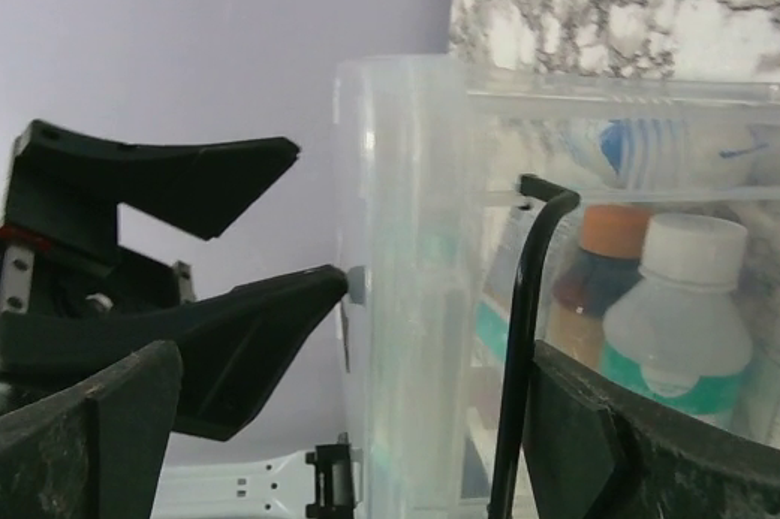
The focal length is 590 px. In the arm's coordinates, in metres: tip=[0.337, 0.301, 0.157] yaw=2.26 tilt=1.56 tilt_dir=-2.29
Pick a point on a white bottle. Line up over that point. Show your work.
White bottle: at (675, 334)
Where the gripper would land: (404, 350)
Error right in the picture ≈ -0.023 m (as if seen from straight overhead; perspective puts the point's pixel right of the landing spot)
Error up in the picture ≈ 0.018 m
Picture right, in the arm's axes = (cos(yaw), sin(yaw)) = (cos(2.26), sin(2.26)) = (-0.636, 0.772)
Picture up, in the arm's axes = (-sin(yaw), cos(yaw)) = (-0.772, -0.636)
Move = error right · picture right + error up · picture up = -0.023 · (-0.636, 0.772) + 0.018 · (-0.772, -0.636) = (0.001, -0.029) m
Target = tip + move = (0.337, 0.301) + (0.001, -0.029) = (0.338, 0.272) m
Length of the move = √(0.001² + (-0.029)²) = 0.029 m
Lined up before the move (within 0.02 m)? 0.029 ≥ 0.02, so no
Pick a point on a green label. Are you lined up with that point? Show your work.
Green label: at (702, 397)
Where the gripper would land: (404, 350)
Error right in the picture ≈ -0.031 m (as if seen from straight overhead; perspective puts the point's pixel right of the landing spot)
Error up in the picture ≈ 0.000 m
Picture right, in the arm's axes = (cos(yaw), sin(yaw)) = (cos(2.26), sin(2.26)) = (-0.636, 0.772)
Picture up, in the arm's axes = (-sin(yaw), cos(yaw)) = (-0.772, -0.636)
Move = error right · picture right + error up · picture up = -0.031 · (-0.636, 0.772) + 0.000 · (-0.772, -0.636) = (0.020, -0.024) m
Target = tip + move = (0.337, 0.301) + (0.020, -0.024) = (0.357, 0.277) m
Length of the move = √(0.020² + (-0.024)²) = 0.031 m
Lined up (within 0.02 m)? 0.031 ≥ 0.02, so no
